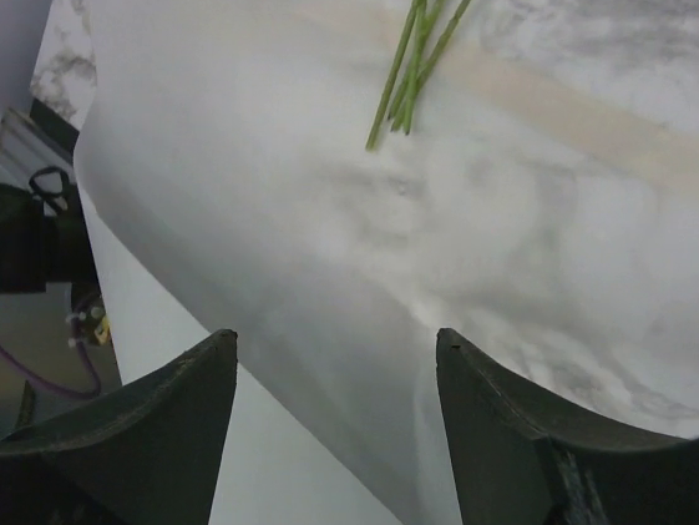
Q: depth of point (581,493)
(Unit: centimetres) A rough figure will do.
A: roughly 5 cm
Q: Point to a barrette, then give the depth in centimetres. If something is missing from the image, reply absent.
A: absent
Q: Check: the flower stems at (418,49) nearer than 50 cm to camera? If something is missing from the image, reply absent.
A: yep
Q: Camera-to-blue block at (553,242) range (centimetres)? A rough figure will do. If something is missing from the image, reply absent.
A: absent
Q: In this picture, how far from the camera is point (356,126) (centimetres)? A rough figure will do.
A: roughly 34 cm
